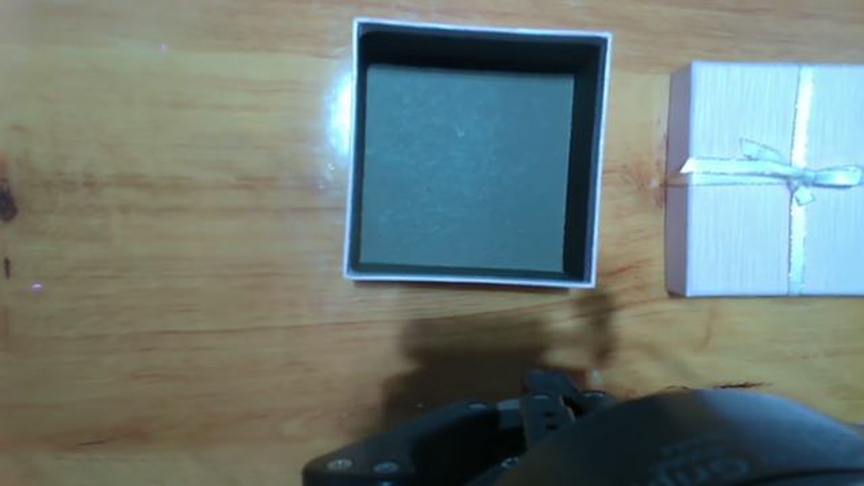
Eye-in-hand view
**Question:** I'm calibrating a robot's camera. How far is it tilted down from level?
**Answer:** 86 degrees.

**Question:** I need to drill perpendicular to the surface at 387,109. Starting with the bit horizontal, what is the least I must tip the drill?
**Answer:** 89 degrees.

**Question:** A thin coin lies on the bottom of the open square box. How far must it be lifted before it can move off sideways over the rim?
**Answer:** 3 inches.

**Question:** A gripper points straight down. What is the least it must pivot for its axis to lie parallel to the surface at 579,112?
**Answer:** 1 degree.

